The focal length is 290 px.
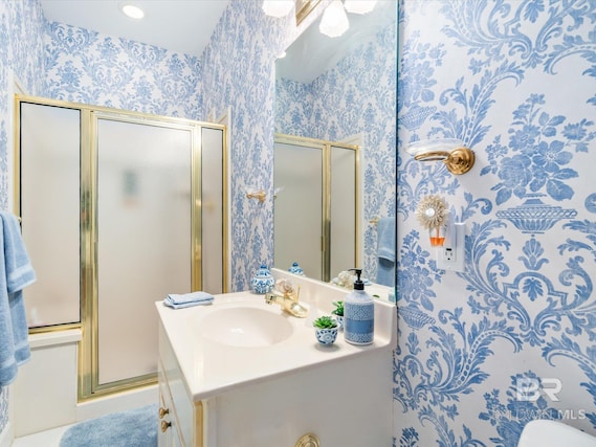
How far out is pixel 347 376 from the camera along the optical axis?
2.53 feet

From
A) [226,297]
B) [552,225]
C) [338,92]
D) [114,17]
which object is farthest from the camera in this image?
[114,17]

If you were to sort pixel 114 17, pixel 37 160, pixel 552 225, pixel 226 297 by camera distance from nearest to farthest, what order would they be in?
pixel 552 225
pixel 226 297
pixel 37 160
pixel 114 17

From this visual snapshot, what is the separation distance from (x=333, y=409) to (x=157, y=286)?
5.35 feet

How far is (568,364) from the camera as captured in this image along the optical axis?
1.78ft

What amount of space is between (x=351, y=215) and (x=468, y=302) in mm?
460

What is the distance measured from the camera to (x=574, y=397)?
0.53 meters

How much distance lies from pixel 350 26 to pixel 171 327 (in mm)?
1198

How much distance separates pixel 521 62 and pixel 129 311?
2.22 m

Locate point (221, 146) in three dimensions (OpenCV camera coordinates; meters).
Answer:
(-0.57, -0.57, 2.17)

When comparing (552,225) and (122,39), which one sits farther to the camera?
(122,39)

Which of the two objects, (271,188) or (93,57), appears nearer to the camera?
(271,188)

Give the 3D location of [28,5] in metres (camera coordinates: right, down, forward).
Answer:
(-1.67, -1.35, 1.75)

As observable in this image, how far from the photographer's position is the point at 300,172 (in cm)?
132

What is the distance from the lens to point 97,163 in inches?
71.0

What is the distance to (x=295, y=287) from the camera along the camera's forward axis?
1.29 m

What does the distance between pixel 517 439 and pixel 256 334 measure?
2.69ft

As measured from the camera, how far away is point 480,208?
665 mm

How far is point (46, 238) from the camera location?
1673 mm

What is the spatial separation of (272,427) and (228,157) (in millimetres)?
1799

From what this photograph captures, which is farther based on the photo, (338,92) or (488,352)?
(338,92)

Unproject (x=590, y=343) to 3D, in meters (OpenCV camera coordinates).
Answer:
(0.49, 0.20, 0.52)

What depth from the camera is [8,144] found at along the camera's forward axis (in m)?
1.51
